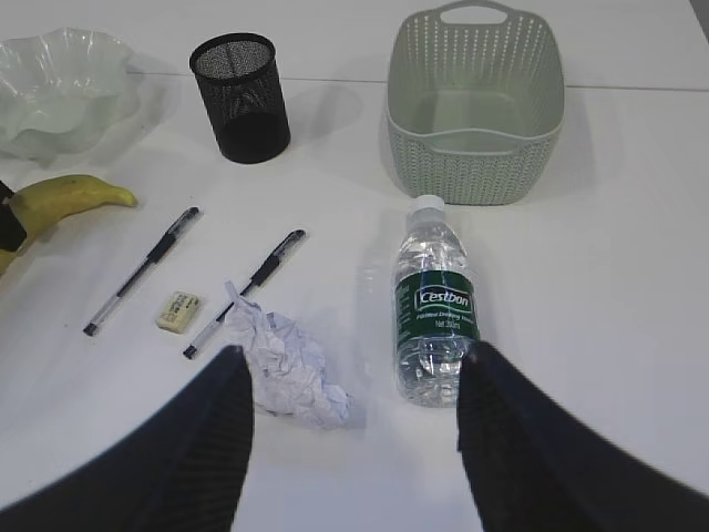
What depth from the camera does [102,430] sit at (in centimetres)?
40.5

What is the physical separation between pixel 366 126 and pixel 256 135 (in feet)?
0.41

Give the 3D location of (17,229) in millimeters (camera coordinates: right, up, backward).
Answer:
(-298, 13, -482)

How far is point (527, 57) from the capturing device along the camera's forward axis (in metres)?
0.58

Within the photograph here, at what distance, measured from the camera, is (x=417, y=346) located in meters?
0.37

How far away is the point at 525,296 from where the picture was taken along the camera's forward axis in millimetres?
450

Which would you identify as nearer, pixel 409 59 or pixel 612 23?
pixel 409 59

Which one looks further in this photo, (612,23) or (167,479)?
(612,23)

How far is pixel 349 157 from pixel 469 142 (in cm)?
16.5

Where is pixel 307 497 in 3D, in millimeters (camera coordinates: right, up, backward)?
(-32, -168, -364)

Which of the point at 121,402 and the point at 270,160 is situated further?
the point at 270,160

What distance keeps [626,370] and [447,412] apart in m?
0.14

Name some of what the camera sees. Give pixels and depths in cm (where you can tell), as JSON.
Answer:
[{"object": "plate", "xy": [55, 78], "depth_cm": 69.4}, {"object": "basket", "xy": [476, 111], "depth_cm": 60.7}, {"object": "water bottle", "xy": [434, 305]}, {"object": "waste paper", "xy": [289, 359], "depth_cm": 36.6}]

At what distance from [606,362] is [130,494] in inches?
16.01

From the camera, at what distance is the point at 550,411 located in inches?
3.47

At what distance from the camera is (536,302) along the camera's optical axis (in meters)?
0.45

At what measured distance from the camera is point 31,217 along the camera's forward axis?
518 mm

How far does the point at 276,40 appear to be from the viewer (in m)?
0.74
